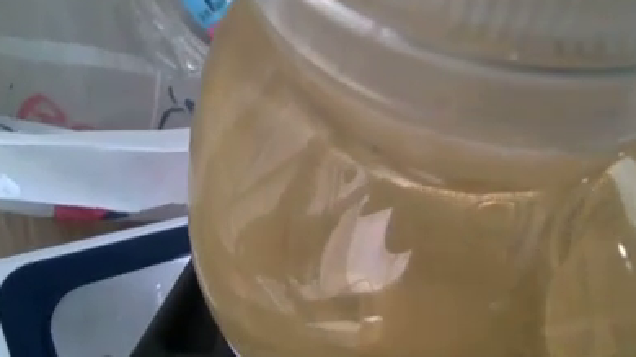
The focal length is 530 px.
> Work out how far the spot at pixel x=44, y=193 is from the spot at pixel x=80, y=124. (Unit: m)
0.085 m
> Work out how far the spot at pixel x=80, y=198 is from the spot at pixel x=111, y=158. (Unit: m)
0.017 m
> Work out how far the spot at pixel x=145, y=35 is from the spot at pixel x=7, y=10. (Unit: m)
0.060 m
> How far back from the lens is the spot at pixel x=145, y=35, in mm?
281 mm
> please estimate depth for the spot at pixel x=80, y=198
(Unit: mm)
183 mm
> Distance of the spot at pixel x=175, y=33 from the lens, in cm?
27.6 cm
